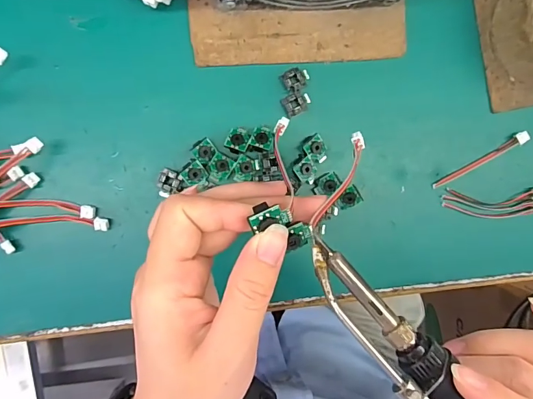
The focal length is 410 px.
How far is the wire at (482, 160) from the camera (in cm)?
28.9
